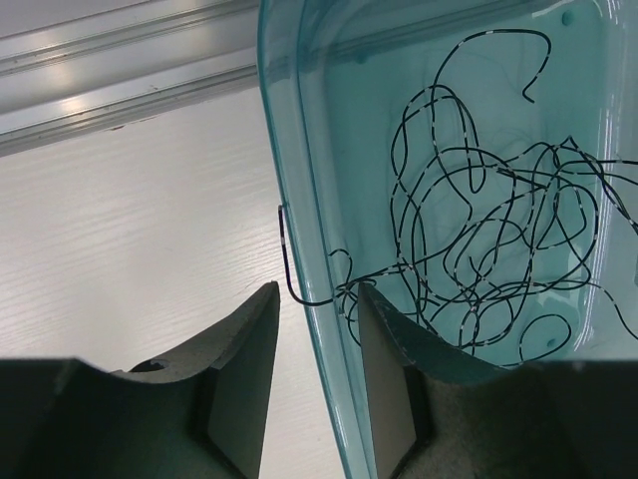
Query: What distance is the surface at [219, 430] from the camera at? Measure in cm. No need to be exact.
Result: around 7 centimeters
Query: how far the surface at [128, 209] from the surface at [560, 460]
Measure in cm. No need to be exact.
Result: around 24 centimeters
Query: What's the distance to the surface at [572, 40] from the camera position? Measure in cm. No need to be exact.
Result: around 24 centimeters
